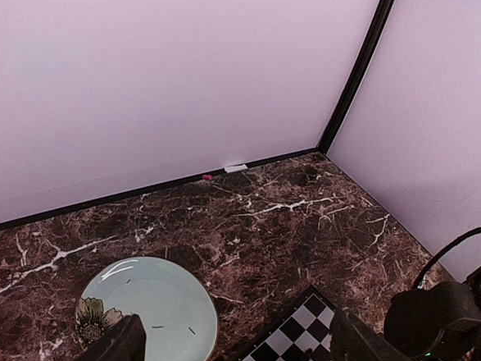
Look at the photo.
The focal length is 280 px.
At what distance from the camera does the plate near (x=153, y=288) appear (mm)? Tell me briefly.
Looks like 386 mm.
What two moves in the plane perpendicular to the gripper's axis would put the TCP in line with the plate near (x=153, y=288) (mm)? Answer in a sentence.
Move 119 mm to the left and 215 mm down.
